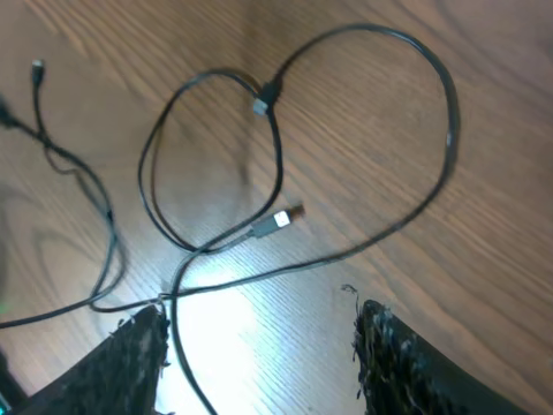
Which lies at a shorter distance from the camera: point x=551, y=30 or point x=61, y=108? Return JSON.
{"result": "point x=551, y=30"}
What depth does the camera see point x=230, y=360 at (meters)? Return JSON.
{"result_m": 0.377}
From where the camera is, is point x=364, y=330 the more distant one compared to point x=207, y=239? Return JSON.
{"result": false}
